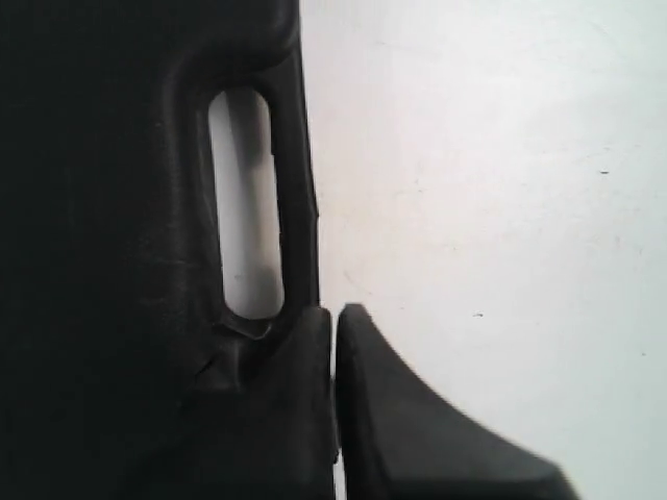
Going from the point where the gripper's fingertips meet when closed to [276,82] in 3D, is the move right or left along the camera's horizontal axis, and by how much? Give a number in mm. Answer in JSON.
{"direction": "left", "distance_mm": 19}

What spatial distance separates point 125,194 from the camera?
164mm

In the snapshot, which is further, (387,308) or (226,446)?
(387,308)

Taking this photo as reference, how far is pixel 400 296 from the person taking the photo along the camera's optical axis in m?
0.24

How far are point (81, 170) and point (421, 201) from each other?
0.14 metres

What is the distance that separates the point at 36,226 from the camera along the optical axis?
16.4 cm

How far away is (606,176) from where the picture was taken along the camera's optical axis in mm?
242

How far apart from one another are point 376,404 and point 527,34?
0.21 meters

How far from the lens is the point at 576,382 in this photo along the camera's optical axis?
0.25 metres

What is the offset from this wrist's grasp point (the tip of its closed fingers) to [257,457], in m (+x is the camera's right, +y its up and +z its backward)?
(-0.010, 0.006, 0.062)

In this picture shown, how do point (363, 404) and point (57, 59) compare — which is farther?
point (57, 59)

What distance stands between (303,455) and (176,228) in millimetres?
122

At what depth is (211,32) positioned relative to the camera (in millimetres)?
162

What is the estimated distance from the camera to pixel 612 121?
0.787 feet

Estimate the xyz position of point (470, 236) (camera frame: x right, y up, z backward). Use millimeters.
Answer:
(65, -5, -239)

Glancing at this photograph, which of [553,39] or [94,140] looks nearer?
[94,140]

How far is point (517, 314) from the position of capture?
0.25 meters

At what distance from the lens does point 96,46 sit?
158mm

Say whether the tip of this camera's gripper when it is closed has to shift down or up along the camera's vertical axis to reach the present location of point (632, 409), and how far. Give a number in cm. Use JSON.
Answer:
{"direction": "down", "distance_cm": 5.9}

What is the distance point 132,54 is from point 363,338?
117 mm

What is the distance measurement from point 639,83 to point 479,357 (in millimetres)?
147

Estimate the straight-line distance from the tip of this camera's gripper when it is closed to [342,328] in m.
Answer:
0.02

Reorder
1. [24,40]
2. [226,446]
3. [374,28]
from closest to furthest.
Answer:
1. [226,446]
2. [24,40]
3. [374,28]

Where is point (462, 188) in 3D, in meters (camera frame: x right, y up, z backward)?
(0.060, 0.018, -0.236)

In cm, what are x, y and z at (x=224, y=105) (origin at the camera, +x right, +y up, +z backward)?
(-4.6, 5.2, -22.0)

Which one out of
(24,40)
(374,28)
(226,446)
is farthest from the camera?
(374,28)

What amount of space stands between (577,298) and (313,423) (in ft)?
0.71
